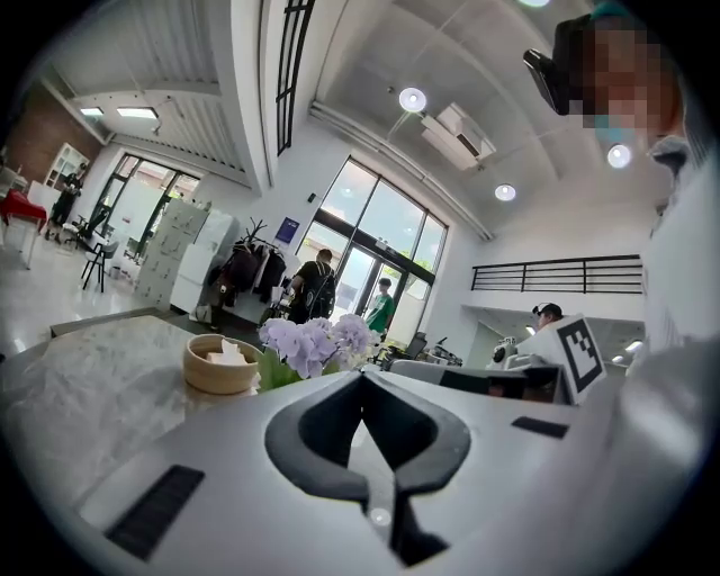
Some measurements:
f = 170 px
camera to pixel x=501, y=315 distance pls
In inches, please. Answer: 160.9
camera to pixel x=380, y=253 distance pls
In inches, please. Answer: 154.2
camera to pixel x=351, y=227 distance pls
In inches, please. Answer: 144.7
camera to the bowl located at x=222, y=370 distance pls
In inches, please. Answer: 11.7
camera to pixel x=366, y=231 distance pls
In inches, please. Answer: 150.3
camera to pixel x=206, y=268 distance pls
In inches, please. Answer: 80.3
